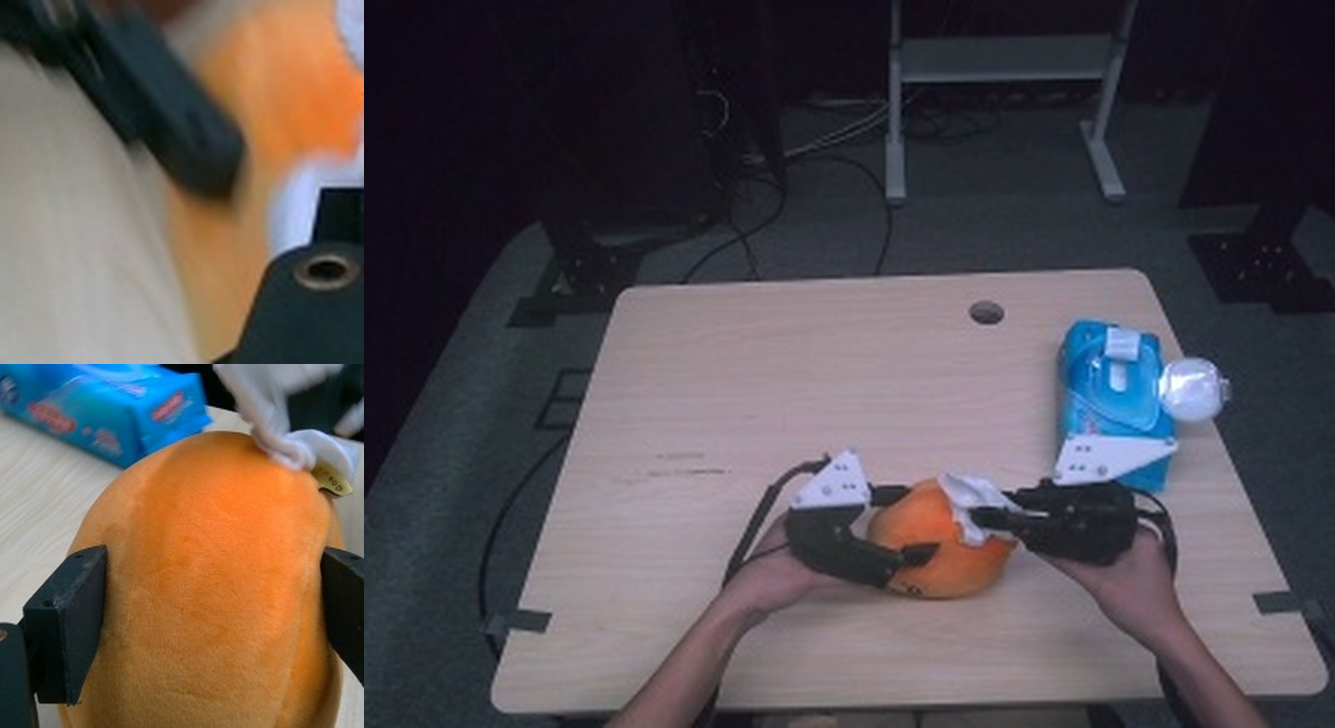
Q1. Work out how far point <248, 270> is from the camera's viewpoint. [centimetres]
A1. approximately 12.2cm

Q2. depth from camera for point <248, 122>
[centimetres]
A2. approximately 12.8cm

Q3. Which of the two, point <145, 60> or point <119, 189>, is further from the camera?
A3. point <119, 189>

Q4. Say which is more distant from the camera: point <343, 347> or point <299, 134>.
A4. point <299, 134>

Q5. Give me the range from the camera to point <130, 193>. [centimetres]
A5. approximately 28.8cm

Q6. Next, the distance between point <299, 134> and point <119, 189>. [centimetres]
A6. approximately 17.5cm

